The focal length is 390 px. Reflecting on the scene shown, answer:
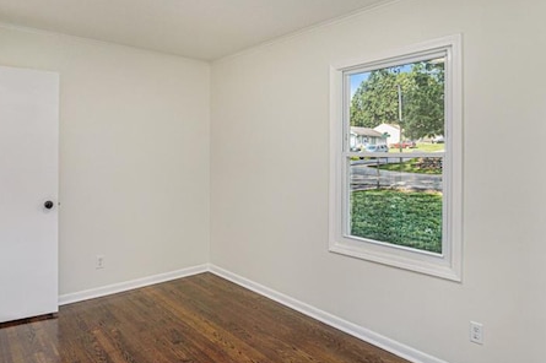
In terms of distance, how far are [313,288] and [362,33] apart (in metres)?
2.19

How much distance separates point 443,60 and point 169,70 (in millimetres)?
2952

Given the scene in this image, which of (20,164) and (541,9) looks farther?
(20,164)

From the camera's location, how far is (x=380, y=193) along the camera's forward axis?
308 centimetres

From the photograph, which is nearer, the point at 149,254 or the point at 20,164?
the point at 20,164

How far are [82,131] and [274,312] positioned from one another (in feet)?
8.26

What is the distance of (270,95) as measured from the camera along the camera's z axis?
3.90 m

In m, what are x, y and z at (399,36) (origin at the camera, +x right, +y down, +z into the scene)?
(0.91, -1.05, 2.78)

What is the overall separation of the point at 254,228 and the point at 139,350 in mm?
1647

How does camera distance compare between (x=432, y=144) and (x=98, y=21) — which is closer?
(x=432, y=144)

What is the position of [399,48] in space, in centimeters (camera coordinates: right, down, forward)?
(91, -96, 277)

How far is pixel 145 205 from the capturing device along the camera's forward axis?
430 centimetres

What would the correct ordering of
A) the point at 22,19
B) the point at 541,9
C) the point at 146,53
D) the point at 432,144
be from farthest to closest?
the point at 146,53 > the point at 22,19 > the point at 432,144 > the point at 541,9

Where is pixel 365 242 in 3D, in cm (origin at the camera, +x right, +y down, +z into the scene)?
(73, 48, 315)

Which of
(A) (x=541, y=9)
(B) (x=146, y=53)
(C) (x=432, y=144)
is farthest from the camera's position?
(B) (x=146, y=53)

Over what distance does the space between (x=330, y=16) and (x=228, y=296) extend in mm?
2787

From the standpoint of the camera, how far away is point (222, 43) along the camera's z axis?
392 cm

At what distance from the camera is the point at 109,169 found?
4025 mm

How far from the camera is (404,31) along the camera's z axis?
2.74 m

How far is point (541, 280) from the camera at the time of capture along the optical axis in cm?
218

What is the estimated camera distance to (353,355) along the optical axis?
9.35 ft

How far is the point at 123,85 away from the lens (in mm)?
4052

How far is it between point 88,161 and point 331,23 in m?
2.66
